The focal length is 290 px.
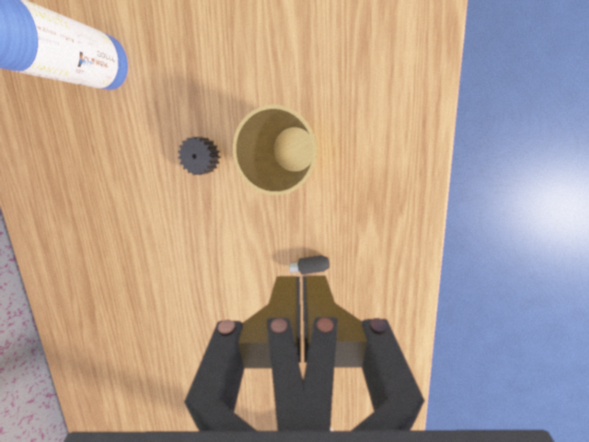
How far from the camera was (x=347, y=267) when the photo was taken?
33.3 cm

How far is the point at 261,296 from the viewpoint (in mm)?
373

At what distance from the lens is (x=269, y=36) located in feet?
0.954

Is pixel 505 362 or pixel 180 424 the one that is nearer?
pixel 180 424

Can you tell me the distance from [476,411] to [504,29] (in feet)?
4.590

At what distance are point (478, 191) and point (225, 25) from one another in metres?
0.980

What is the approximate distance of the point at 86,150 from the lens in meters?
0.382

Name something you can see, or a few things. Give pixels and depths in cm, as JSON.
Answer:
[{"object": "cup", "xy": [274, 149], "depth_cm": 31.5}, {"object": "bottle", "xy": [58, 47], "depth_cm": 26.2}, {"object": "plug", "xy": [309, 264], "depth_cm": 32.4}, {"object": "gear", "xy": [199, 156], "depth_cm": 32.0}]

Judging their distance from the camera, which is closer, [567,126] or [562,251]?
[567,126]

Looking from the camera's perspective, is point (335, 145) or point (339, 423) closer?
point (335, 145)

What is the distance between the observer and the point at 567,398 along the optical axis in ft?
3.545

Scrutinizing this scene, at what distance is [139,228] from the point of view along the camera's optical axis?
394 mm

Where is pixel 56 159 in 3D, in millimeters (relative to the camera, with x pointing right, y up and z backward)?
(-331, 85, -399)

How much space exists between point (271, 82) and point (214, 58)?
0.225 feet

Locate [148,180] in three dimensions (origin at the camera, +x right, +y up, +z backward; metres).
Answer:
(-0.188, 0.052, -0.370)

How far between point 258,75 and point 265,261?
0.212 metres

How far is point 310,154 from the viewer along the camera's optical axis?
30.6 cm

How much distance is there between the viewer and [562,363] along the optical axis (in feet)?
3.453
